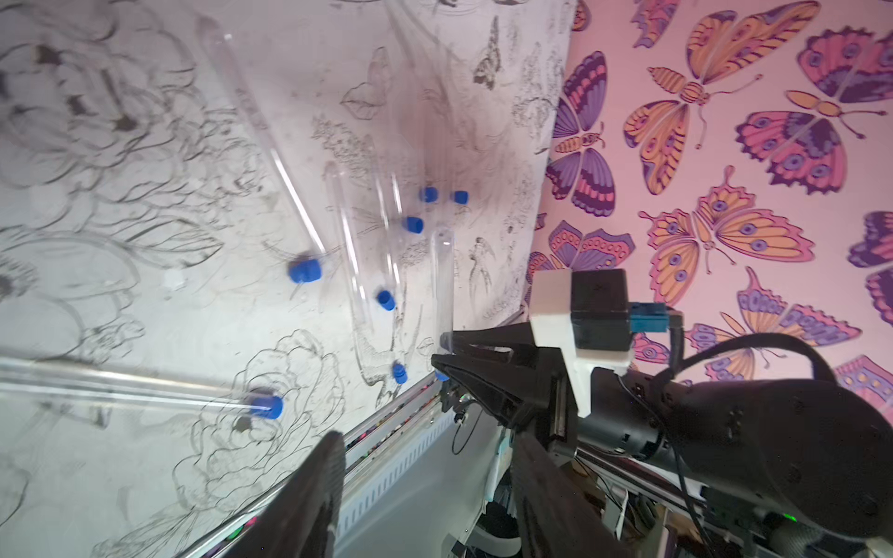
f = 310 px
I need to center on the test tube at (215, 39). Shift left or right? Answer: left
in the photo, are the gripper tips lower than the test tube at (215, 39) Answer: yes
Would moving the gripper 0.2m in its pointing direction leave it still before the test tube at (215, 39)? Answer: no
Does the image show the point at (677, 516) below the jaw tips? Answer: yes
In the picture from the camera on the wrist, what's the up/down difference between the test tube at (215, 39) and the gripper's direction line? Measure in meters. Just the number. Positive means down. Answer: -0.117
